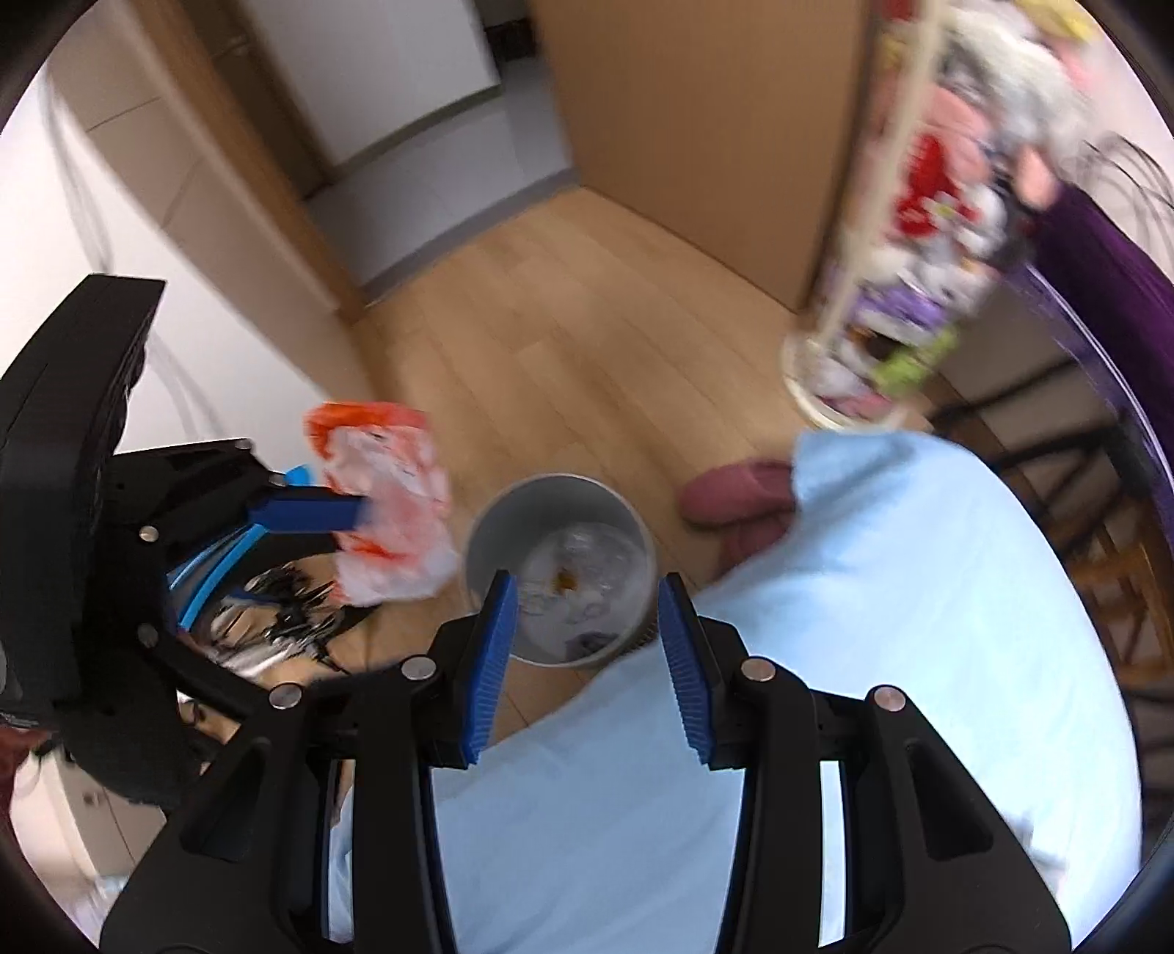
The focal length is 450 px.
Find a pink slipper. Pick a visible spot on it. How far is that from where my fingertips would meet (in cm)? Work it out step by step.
Where the fingertips would meet: pixel (590, 597), depth ≈ 12.9 cm
Pink slipper: pixel (752, 488), depth ≈ 68.7 cm
Forward = object depth − fingertip depth = 68.7 − 12.9 = 55.8 cm
Right of the fingertips ≈ 26.3 cm
Down from the fingertips ≈ -1.2 cm
Total distance = √(forward² + right² + down²) = √(55.8² + 26.3² + (-1.2)²) = 61.7 cm
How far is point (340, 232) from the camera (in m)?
1.37
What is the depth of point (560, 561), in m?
0.75
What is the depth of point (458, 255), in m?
1.16
